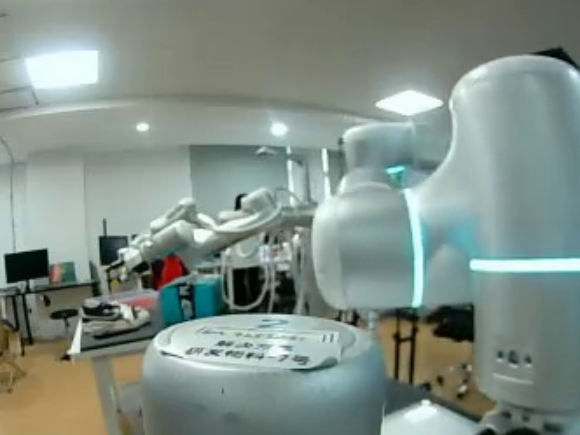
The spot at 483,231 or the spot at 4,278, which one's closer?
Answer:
the spot at 483,231
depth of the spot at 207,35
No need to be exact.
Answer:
around 2.6 m
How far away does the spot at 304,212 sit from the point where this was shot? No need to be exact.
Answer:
around 2.0 m
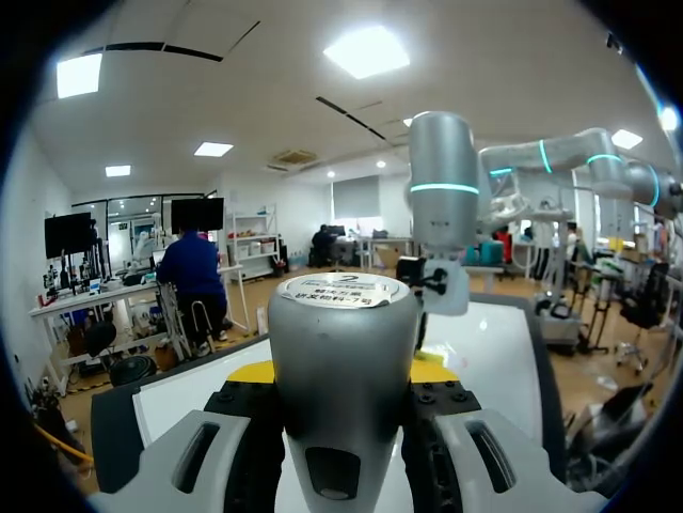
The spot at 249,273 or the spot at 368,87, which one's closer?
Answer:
the spot at 368,87
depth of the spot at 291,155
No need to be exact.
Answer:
around 4.1 m
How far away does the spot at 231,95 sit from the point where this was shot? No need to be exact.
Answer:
around 1.8 m
